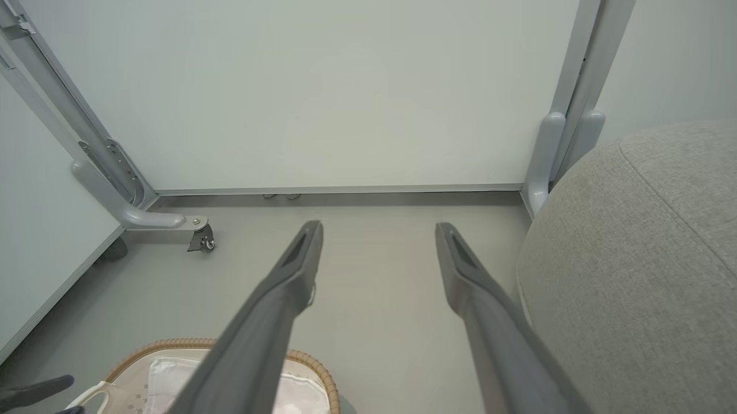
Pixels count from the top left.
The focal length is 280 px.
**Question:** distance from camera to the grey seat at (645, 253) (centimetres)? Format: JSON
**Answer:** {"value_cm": 19.3}

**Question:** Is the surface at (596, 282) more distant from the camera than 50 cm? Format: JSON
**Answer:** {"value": false}

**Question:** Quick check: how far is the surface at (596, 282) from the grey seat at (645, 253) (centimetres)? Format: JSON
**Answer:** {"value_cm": 4.3}

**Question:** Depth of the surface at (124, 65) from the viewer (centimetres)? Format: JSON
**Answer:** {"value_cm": 52.8}

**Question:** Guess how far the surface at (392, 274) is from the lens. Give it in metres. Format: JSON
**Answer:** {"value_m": 0.557}

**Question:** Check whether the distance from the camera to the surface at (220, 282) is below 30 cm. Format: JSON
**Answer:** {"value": false}

